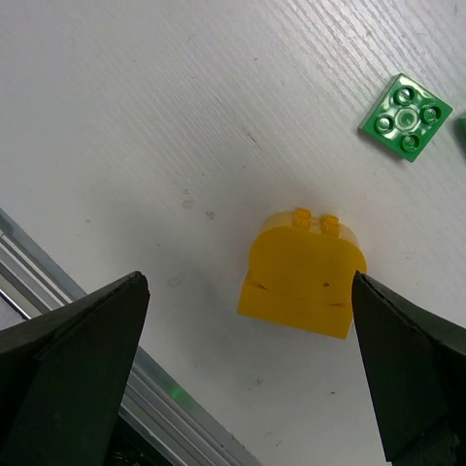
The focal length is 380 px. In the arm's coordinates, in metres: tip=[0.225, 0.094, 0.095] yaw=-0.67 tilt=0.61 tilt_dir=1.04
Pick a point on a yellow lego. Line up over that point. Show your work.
Yellow lego: pixel (307, 257)
Where the gripper would land: (263, 241)
Gap right in the image ≈ 0.023 m
Gap up in the image ≈ -0.008 m
Image right, in the arm's axes = (cos(yaw), sin(yaw)) = (cos(-0.67), sin(-0.67)) = (0.784, -0.621)
Image up, in the arm's axes = (-sin(yaw), cos(yaw)) = (0.621, 0.784)
Move = gap right × image right + gap up × image up = 0.023 × (0.784, -0.621) + (-0.008) × (0.621, 0.784) = (0.013, -0.021) m
Goal = tip + move = (0.225, 0.094) + (0.013, -0.021) = (0.238, 0.073) m
Length of the move = √(0.013² + (-0.021)²) = 0.025 m
Lined up to begin with (within 0.02 m)? 0.025 ≥ 0.02, so no
